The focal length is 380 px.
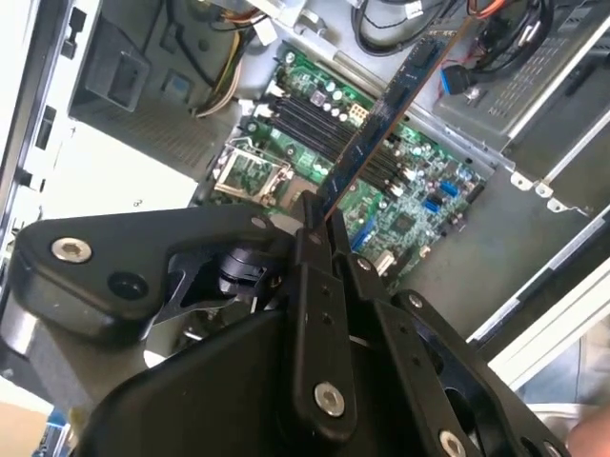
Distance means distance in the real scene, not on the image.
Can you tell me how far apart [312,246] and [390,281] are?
0.351 meters

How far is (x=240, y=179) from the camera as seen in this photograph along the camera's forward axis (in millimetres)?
386

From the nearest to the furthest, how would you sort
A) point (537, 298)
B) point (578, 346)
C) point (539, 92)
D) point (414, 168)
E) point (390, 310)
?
point (390, 310) < point (539, 92) < point (537, 298) < point (414, 168) < point (578, 346)

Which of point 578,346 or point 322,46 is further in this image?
point 578,346

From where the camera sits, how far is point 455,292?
0.366 metres

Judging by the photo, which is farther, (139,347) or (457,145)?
(457,145)

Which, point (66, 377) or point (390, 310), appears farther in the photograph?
point (390, 310)

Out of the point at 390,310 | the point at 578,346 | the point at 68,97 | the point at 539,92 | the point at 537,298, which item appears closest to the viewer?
the point at 390,310

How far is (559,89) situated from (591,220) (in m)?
0.181

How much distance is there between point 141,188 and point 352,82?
220mm

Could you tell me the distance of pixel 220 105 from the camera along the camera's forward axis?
34.4 centimetres

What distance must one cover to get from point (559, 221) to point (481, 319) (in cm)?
10.1

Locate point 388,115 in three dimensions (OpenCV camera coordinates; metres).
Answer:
(0.031, -0.041, 0.138)

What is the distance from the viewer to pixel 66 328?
0.213 feet

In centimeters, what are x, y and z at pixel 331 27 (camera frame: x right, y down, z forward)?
(2.4, -18.1, 33.7)

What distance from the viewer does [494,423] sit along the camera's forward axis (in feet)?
0.269

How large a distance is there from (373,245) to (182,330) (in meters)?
0.225

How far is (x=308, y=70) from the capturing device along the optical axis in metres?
0.340

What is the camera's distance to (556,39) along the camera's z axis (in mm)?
242

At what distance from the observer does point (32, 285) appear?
6.3 centimetres

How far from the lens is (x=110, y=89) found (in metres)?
0.211

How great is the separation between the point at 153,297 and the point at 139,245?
1.5 cm

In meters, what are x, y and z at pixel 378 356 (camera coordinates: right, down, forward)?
(0.017, 0.029, 0.085)
